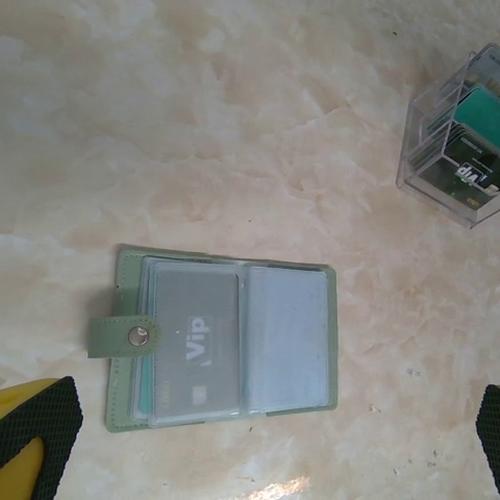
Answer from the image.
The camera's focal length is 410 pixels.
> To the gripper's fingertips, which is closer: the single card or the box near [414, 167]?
single card
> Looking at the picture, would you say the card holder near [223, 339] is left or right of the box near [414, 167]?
left
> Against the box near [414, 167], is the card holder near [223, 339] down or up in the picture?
down
